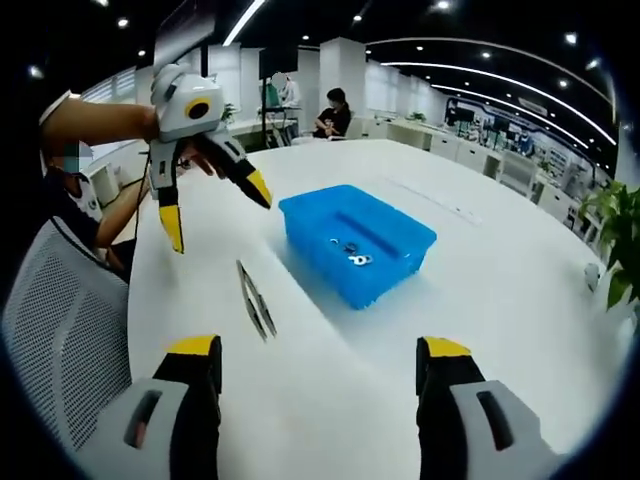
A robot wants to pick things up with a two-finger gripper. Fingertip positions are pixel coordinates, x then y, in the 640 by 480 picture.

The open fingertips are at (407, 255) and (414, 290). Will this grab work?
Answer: No

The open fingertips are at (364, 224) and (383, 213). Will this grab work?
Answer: Yes

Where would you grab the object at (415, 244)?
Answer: [[392, 259], [420, 288]]

